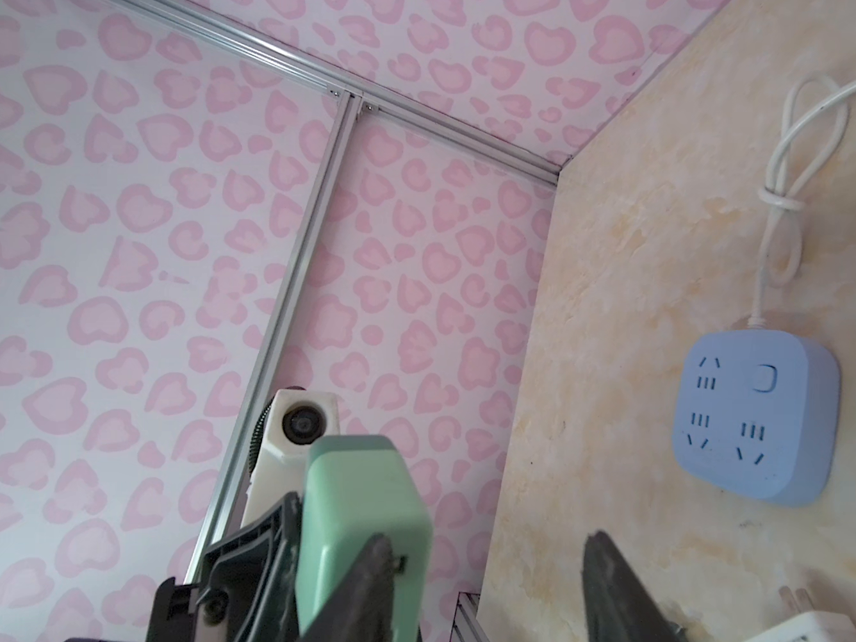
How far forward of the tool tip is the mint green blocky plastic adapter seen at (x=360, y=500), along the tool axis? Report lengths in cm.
1.0 cm.

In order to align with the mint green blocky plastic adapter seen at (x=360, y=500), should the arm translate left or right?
Left.

